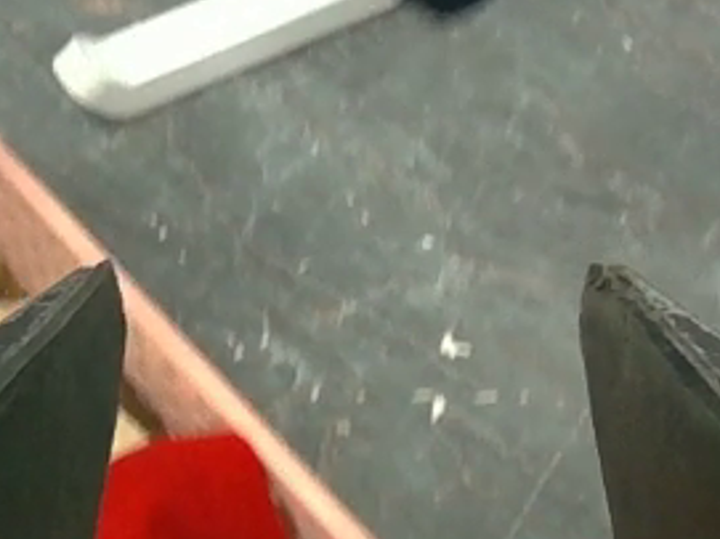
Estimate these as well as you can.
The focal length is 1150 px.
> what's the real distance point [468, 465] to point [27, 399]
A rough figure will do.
30cm
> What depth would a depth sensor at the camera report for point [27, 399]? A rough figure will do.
11cm
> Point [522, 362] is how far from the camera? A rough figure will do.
41cm
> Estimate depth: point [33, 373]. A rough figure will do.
11cm
